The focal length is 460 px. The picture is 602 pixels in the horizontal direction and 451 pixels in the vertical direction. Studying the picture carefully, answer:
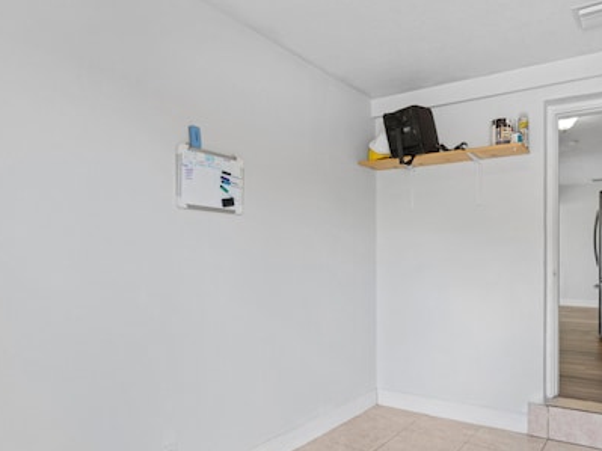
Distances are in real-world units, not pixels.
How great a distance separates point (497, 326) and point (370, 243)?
3.63 feet

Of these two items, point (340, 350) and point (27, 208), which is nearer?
point (27, 208)

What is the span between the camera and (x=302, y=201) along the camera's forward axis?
2.90 m

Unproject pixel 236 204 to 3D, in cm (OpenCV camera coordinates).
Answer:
(-32, -11, 245)

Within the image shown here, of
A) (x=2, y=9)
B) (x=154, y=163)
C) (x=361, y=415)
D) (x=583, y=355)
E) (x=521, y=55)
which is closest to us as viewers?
(x=2, y=9)

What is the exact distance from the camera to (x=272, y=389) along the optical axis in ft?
8.65

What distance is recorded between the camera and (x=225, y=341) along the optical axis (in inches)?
94.2

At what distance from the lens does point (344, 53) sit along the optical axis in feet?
9.34

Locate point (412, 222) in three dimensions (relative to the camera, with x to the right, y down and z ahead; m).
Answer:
(0.86, -0.02, 3.44)

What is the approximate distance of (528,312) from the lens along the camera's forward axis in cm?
287

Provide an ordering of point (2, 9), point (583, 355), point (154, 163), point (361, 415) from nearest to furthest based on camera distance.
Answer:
point (2, 9), point (154, 163), point (361, 415), point (583, 355)

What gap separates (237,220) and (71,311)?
2.93ft

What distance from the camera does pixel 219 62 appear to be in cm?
241

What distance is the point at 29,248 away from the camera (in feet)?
5.65

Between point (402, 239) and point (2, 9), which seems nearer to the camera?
point (2, 9)

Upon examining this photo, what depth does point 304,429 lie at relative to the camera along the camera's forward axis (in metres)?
2.82

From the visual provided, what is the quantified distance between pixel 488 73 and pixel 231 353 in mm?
2425

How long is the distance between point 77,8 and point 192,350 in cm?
147

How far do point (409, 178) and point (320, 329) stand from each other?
1.33 metres

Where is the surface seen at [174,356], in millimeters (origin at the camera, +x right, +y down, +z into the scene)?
(-552, 588, 2159)

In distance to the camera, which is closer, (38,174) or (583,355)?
(38,174)

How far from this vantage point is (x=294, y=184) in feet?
9.35

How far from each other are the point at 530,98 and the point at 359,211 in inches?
55.6
